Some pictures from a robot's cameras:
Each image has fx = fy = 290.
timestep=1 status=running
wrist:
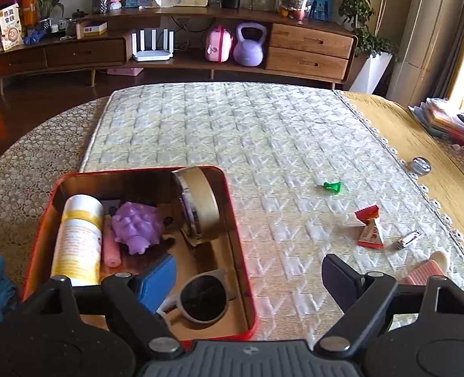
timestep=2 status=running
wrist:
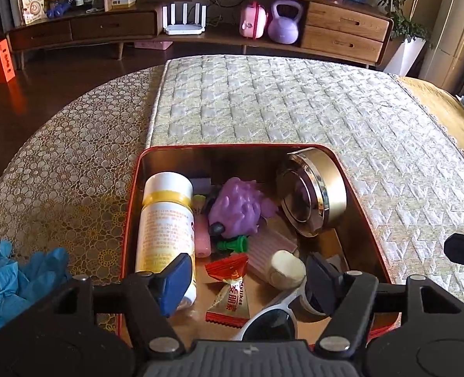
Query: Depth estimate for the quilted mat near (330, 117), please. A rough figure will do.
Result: About 42cm
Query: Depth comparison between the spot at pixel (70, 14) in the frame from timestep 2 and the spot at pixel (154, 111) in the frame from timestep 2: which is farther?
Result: The spot at pixel (70, 14) in the frame from timestep 2
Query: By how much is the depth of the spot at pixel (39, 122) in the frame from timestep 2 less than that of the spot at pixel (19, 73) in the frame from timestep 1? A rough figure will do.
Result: 30cm
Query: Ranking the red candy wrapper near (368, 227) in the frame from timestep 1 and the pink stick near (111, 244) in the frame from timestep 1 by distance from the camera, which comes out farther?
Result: The red candy wrapper
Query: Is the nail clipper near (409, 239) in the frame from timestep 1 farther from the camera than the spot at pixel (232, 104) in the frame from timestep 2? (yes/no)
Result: No
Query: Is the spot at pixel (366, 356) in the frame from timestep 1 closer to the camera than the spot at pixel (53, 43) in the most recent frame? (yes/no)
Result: Yes
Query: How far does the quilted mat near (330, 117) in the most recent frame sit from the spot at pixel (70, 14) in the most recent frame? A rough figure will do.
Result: About 180cm
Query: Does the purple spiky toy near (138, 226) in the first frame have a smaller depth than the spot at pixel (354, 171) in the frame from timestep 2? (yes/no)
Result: Yes
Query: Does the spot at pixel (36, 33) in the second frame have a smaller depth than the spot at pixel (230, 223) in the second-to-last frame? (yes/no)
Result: No
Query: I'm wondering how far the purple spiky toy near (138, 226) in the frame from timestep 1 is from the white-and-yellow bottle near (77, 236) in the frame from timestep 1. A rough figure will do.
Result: About 6cm
